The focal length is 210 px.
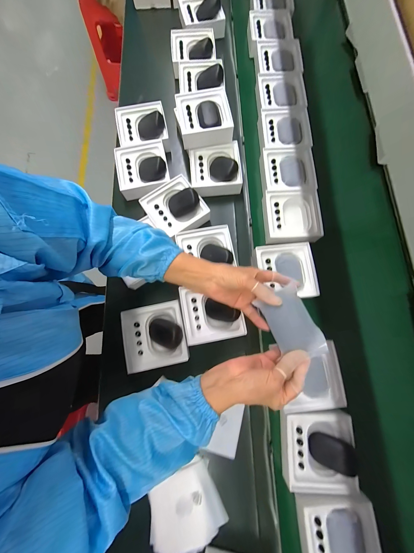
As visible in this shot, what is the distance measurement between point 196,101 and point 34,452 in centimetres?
75.4

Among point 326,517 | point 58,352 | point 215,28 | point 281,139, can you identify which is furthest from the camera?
point 215,28

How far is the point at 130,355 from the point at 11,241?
0.358m

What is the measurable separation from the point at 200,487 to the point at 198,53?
3.782 feet

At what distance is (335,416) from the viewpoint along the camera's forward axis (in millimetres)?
431

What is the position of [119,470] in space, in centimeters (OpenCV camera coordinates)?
(-11.1, 24.6, 26.0)

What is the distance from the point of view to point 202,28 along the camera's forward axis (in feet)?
2.178

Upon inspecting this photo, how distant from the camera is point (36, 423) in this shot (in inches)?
8.46

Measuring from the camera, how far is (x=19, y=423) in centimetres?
19.8

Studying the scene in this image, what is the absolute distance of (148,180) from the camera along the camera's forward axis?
56.3 cm

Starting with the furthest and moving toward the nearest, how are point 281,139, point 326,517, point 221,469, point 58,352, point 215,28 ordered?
point 215,28 → point 281,139 → point 221,469 → point 326,517 → point 58,352

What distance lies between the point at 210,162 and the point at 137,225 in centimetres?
36.1

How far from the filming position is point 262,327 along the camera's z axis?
0.335m

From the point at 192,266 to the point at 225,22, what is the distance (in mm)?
921

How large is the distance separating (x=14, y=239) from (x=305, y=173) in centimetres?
65.9

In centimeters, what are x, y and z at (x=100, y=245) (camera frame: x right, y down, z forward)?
(-15.7, -4.5, 30.3)

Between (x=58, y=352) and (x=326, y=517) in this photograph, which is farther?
(x=326, y=517)

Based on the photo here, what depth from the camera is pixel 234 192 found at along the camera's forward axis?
0.573 m

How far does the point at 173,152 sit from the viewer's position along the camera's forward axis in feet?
2.063

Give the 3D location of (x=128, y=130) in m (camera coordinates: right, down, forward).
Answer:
(-0.233, -0.433, 0.611)

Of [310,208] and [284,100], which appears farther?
[284,100]

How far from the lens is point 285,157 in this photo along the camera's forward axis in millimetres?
582
